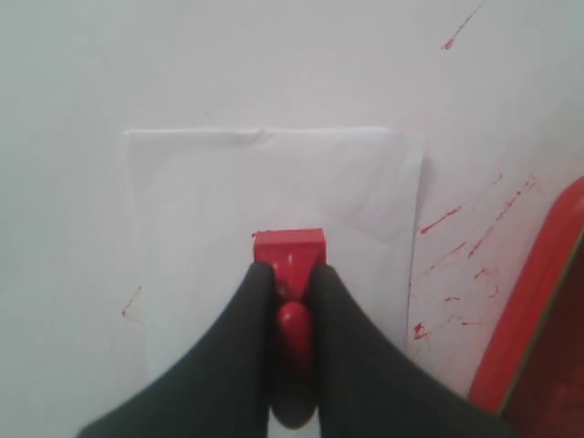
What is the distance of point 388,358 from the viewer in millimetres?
76

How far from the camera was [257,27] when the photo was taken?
16.2 cm

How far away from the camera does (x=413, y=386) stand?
6.7 cm

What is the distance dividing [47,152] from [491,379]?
18.8 centimetres

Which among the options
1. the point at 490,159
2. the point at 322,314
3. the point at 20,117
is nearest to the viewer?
the point at 322,314

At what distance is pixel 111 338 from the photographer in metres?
0.172

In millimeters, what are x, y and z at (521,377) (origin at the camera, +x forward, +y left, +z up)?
(177, -90, -69)

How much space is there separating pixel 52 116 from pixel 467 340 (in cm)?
18.2

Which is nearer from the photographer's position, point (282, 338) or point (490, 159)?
point (282, 338)

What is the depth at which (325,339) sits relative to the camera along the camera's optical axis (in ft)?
0.293

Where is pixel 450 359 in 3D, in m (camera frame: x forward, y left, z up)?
(0.188, -0.066, -0.066)

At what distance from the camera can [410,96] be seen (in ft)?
0.562

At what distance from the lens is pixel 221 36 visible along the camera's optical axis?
0.162 m

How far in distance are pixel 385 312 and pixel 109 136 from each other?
4.93 inches

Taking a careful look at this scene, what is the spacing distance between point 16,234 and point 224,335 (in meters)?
0.118

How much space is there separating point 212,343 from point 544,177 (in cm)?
15.7

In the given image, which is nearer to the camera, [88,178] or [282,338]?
[282,338]

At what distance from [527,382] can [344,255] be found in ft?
0.290

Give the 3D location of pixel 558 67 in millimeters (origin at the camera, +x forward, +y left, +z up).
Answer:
(176, -104, 52)

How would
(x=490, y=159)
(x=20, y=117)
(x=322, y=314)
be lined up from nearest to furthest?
(x=322, y=314) → (x=20, y=117) → (x=490, y=159)

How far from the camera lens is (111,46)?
15.8cm

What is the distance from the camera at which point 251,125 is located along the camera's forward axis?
166 mm
